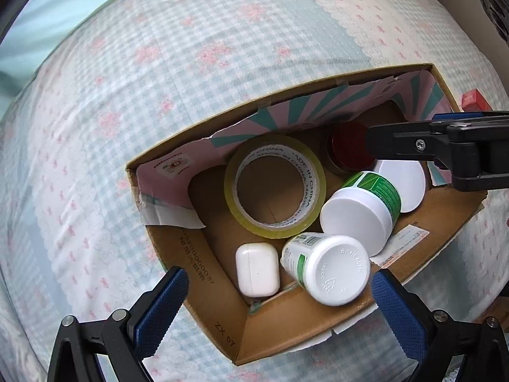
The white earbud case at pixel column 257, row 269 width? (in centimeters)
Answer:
4.4cm
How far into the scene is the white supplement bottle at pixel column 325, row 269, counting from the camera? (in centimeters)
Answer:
About 13.4cm.
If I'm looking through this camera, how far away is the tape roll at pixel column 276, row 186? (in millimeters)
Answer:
Looks like 233mm.
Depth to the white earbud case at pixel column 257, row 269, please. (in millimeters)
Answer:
Estimated at 212mm.
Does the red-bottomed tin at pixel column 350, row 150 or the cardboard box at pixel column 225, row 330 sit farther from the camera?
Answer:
The farther one is the red-bottomed tin.
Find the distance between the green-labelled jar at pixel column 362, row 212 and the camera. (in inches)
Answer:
I'd say 6.7in.
